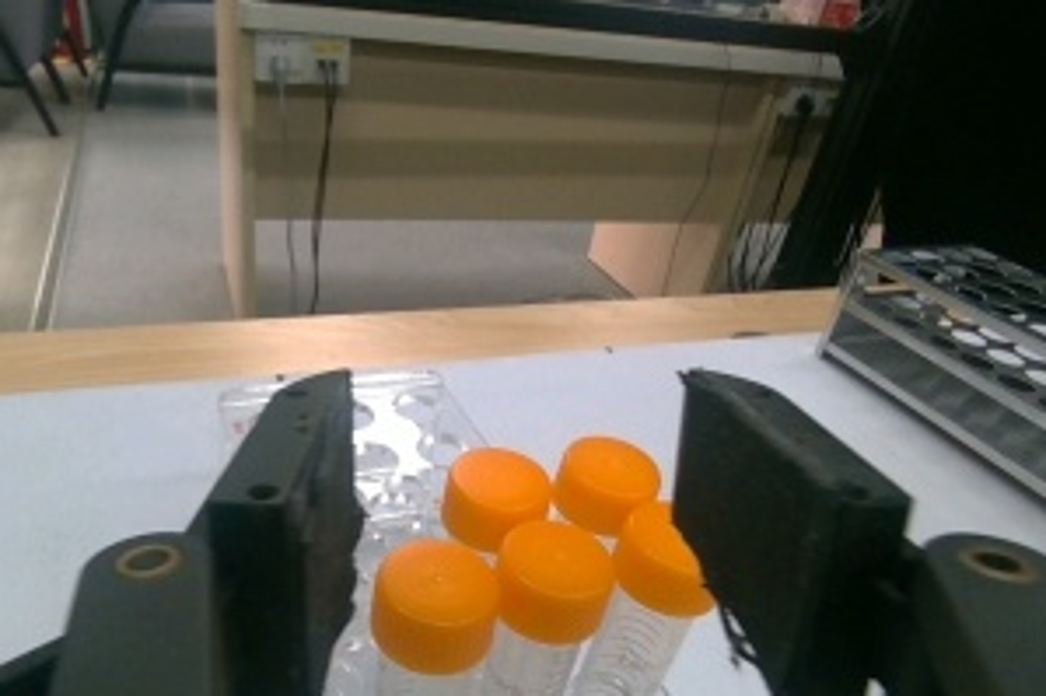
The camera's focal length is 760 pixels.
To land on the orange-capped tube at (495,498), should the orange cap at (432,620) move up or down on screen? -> up
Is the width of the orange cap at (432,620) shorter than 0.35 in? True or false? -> False
